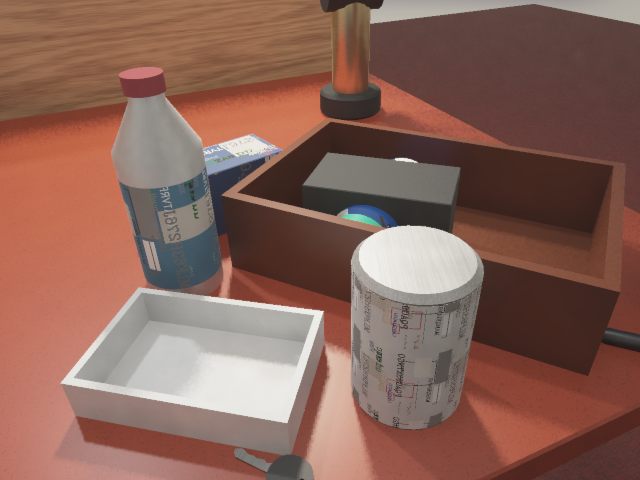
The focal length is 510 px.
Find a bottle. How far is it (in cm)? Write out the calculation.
Location: (166, 189)
Opposite edges: (121, 190), (207, 175)
Span in pixels = sqrt((207 - 121)**2 + (190 - 175)**2) = 87 px
Physical span ~ 6.4 cm
Depth = focal length * physical span / span in pixels = 510 * 6.4 / 87 = 37.5 cm
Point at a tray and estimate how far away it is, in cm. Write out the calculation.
Location: (202, 367)
Opposite edges: (93, 343), (311, 384)
Span in pixels = sqrt((311 - 93)**2 + (384 - 343)**2) = 222 px
Physical span ~ 15.1 cm
Depth = focal length * physical span / span in pixels = 510 * 15.1 / 222 = 34.7 cm
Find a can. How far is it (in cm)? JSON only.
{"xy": [412, 324], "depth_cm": 26.8}
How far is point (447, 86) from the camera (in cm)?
333.7
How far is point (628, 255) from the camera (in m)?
0.469
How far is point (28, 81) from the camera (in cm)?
80.4
